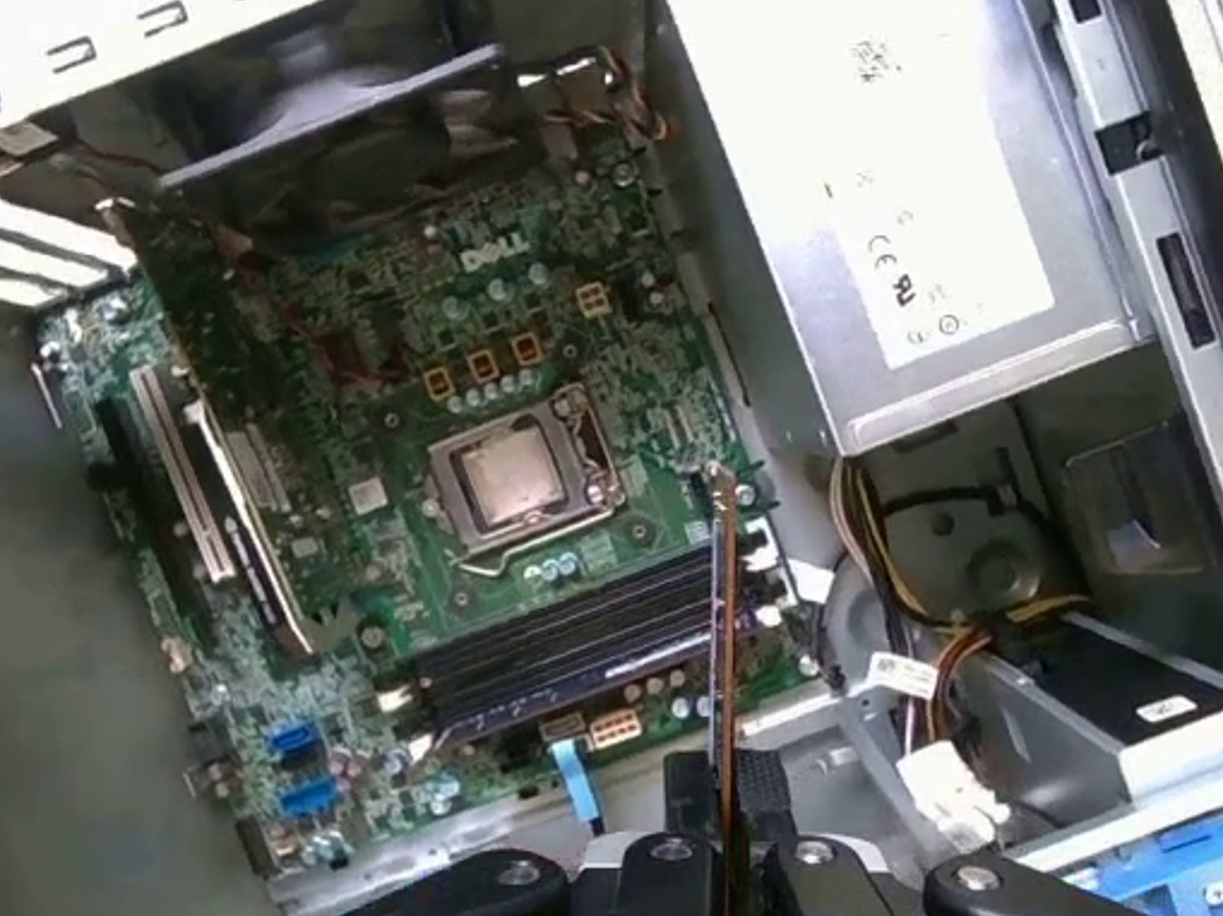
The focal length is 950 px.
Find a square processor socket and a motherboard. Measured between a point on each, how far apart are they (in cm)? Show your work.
Square processor socket: at (525, 474), depth ≈ 36.9 cm
Motherboard: at (400, 460), depth ≈ 37.4 cm
Difference in the image plane ≈ 5.0 cm
Depth difference = 37.4 - 36.9 = 0.5 cm
Total distance = √(difference in the image plane² + depth difference²) = √(5.0² + 0.5²) = 5.0 cm
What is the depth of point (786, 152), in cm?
22.5
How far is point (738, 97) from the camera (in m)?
0.224
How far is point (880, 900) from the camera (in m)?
0.106
